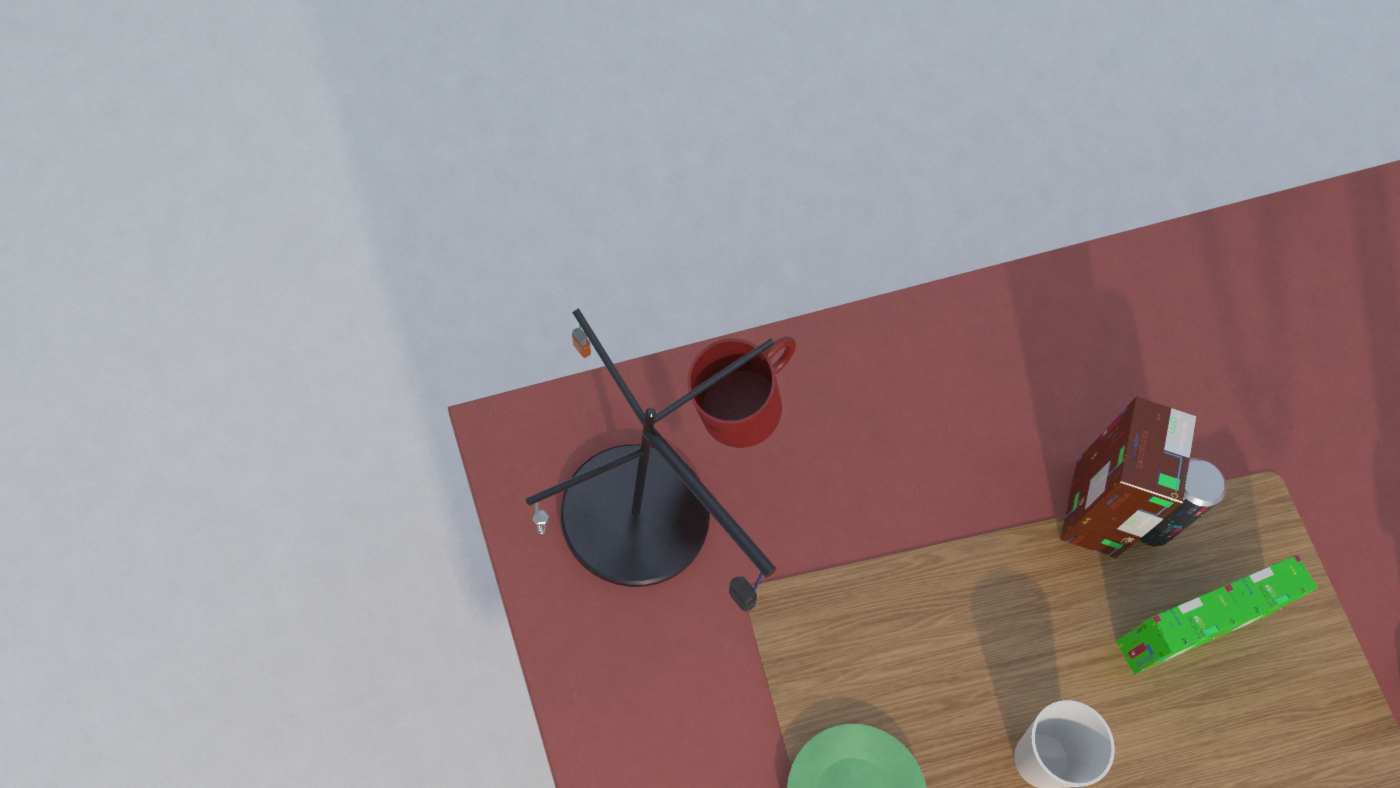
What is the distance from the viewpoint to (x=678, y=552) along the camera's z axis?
1.370 metres

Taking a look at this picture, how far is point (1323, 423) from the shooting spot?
153.0 centimetres

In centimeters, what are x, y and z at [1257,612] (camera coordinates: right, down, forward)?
(56.2, 22.0, 131.3)

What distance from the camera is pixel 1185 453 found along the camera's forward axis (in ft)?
4.256

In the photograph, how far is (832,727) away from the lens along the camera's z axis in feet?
4.264

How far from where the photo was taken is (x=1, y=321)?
2396 millimetres

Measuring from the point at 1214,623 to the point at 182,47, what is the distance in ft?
7.602

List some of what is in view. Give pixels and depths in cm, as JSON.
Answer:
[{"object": "cup", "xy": [1065, 747], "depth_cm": 132.4}, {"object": "box", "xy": [1129, 478], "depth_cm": 127.9}]

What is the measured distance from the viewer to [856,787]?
129.1cm

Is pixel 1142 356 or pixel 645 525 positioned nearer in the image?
pixel 645 525

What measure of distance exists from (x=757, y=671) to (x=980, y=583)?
0.263 metres

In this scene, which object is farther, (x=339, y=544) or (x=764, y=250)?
(x=764, y=250)

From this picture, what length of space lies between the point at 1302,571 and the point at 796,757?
555 mm

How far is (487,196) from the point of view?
2615 millimetres

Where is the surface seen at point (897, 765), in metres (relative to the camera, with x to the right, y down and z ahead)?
(0.197, 0.370, 1.296)

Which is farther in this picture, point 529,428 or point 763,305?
point 763,305

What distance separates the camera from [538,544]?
4.507 feet

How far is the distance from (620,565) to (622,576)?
1.2 centimetres
